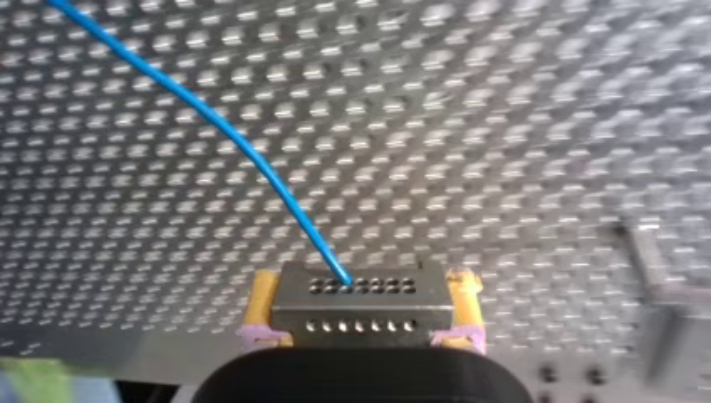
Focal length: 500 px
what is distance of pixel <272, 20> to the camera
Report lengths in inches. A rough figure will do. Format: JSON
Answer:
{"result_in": 10}
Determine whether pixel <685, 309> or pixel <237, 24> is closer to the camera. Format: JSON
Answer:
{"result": "pixel <237, 24>"}
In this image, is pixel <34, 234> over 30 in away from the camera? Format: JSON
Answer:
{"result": false}
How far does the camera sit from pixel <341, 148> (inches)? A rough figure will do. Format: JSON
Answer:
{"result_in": 11}
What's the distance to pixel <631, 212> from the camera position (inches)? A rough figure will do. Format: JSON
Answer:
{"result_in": 10}
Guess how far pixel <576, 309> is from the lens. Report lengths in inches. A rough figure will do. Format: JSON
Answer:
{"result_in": 12}
